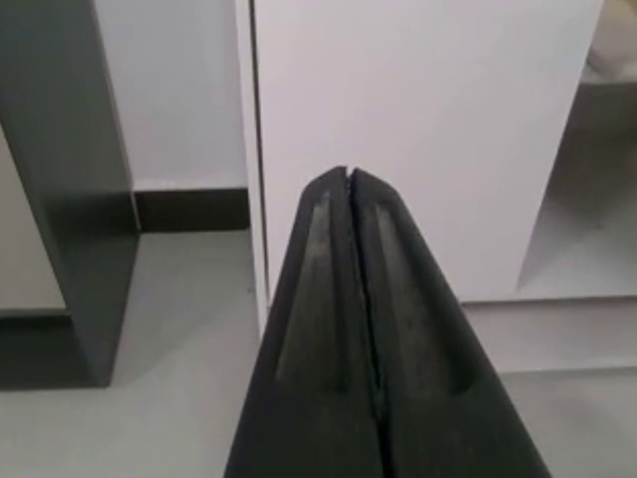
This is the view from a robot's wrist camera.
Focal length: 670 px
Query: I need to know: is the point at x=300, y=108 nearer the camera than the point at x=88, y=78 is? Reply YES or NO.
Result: YES
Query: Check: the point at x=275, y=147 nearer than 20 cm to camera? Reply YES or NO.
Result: NO
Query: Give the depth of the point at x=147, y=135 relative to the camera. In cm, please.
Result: 81.8
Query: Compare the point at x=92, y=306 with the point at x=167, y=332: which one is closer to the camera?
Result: point at x=92, y=306
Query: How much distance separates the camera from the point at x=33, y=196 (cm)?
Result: 54.0
